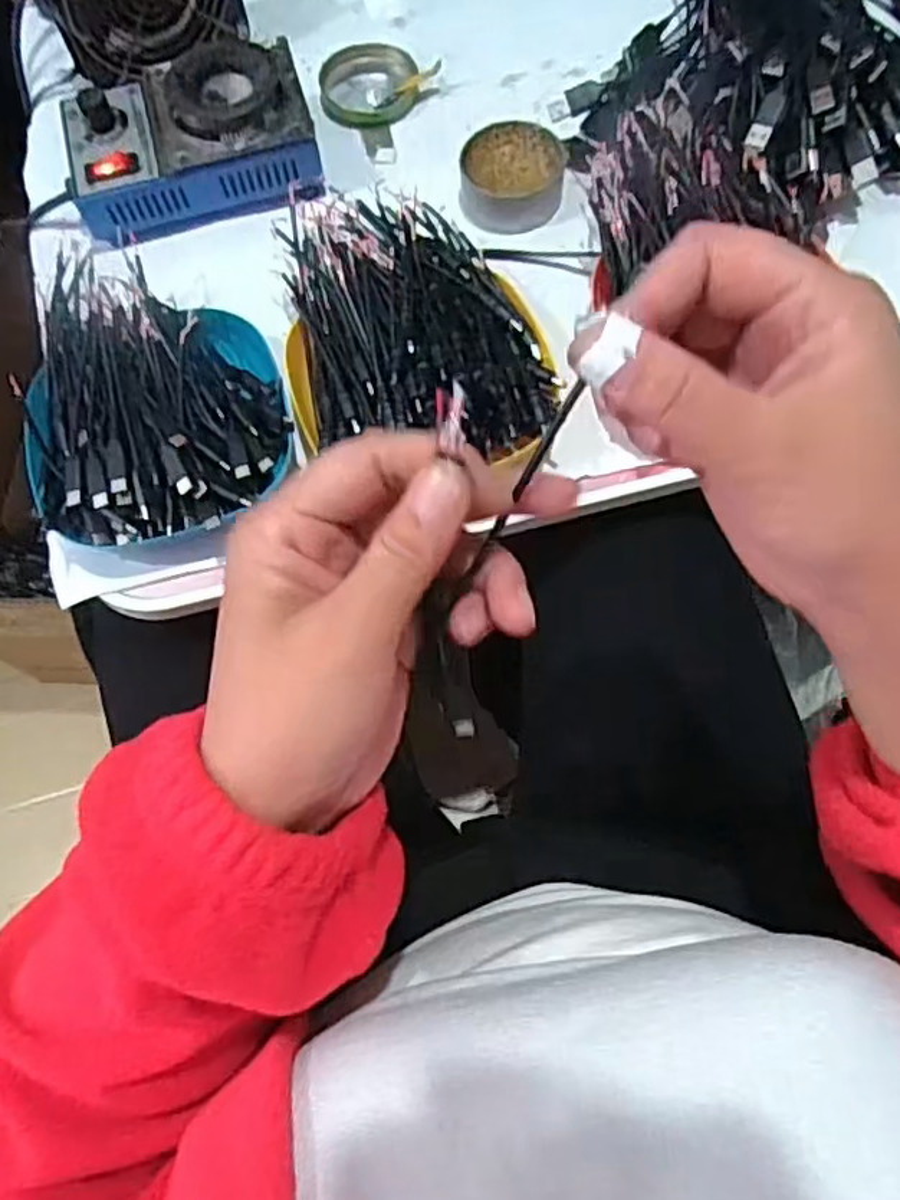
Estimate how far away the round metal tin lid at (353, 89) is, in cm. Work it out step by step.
Opposite edges: (319, 72), (417, 72)
Real size ~ 6.7 cm
Apparent size = 417 - 319 = 98 px
Focal length ~ 840 px
Distance = focal length * real size / apparent size = 840 * 6.7 / 98 = 57.4 cm
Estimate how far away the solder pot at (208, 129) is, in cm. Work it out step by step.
Opposite edges: (69, 177), (311, 116)
Real size ~ 15.3 cm
Apparent size = sqrt((311 - 69)**2 + (177 - 116)**2) = 250 px
Distance = focal length * real size / apparent size = 840 * 15.3 / 250 = 51.4 cm
